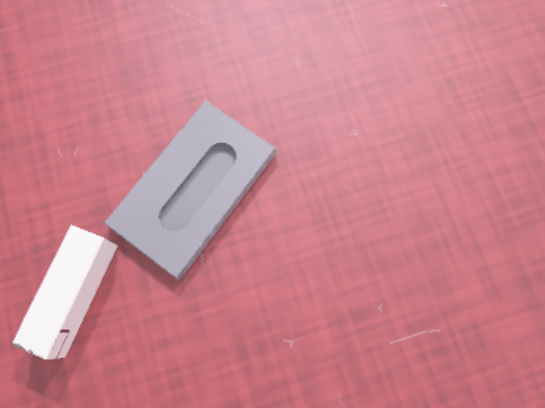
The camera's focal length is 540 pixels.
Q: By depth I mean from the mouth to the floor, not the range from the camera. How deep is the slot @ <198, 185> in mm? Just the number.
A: 5
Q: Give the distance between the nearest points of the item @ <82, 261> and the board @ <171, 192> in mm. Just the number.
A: 5
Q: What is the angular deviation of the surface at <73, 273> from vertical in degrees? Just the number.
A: 89
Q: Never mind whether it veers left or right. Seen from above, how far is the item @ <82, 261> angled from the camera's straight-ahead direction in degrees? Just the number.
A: 23
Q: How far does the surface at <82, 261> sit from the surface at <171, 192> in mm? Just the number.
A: 49
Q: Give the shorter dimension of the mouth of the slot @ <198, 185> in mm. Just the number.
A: 14
